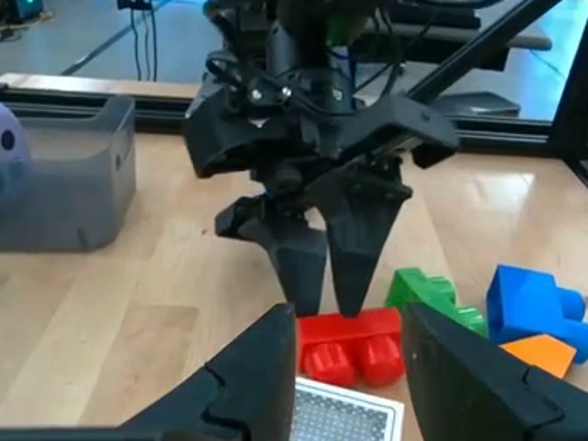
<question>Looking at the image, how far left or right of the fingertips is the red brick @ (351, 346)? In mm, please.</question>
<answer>Right: 19 mm.</answer>
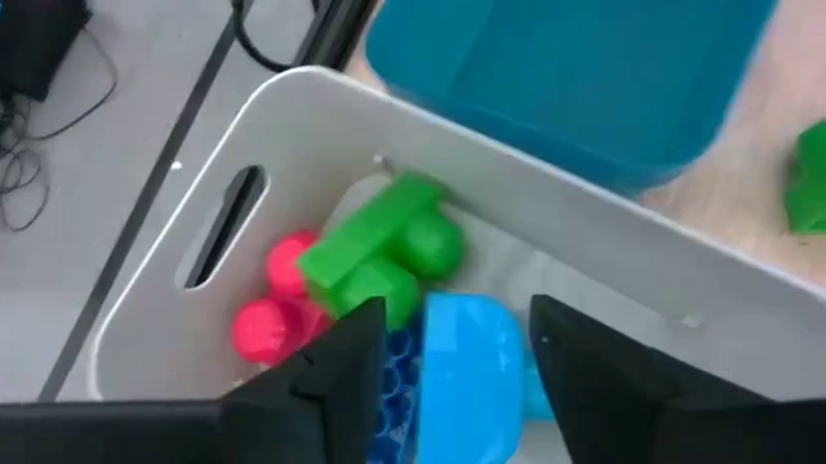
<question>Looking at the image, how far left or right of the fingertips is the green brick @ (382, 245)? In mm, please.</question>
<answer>Left: 23 mm.</answer>
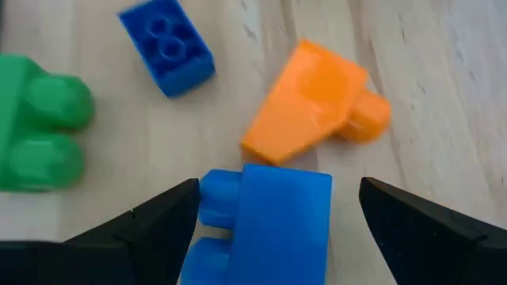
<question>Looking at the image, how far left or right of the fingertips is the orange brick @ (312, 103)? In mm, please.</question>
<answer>Right: 16 mm.</answer>
